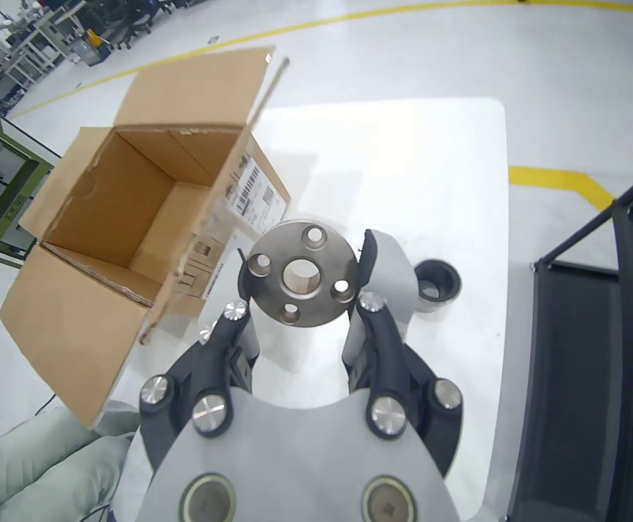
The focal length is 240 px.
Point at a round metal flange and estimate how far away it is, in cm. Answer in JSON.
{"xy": [308, 292], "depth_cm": 12.2}
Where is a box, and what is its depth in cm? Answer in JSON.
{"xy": [132, 220], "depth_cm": 44.9}
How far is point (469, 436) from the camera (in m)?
0.244
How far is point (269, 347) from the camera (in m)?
0.347
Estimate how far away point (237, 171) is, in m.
0.266
